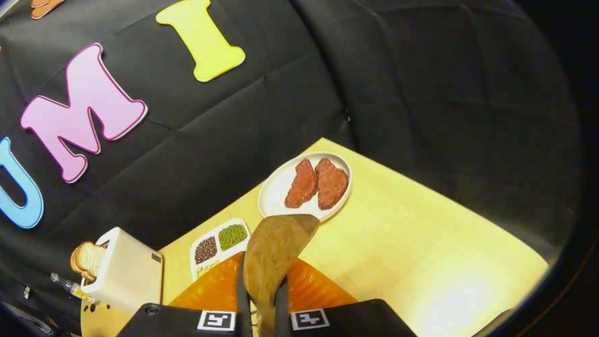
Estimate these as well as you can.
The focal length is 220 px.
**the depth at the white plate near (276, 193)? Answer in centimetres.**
47.0 cm

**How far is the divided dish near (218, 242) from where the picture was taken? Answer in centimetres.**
41.3 cm

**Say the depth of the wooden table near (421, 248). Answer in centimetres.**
25.8 cm

